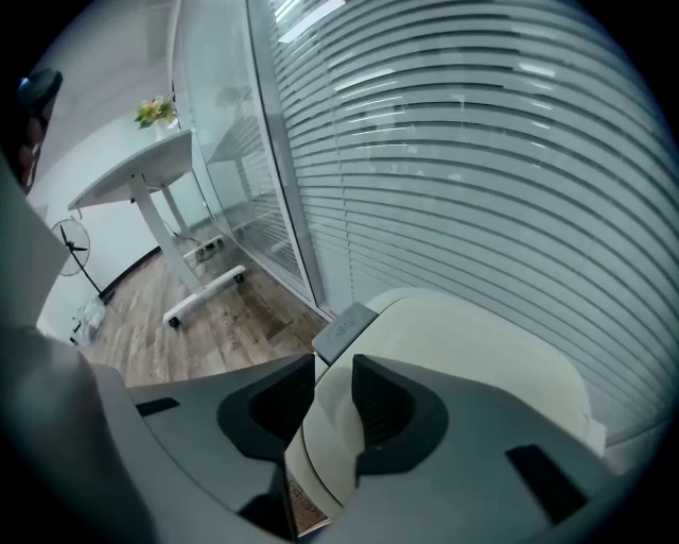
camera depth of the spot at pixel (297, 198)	34 cm.
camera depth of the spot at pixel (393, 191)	20 cm.
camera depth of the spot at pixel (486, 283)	18 cm.
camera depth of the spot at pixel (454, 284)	21 cm.
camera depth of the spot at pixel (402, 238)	24 cm.
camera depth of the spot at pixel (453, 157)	13 cm.
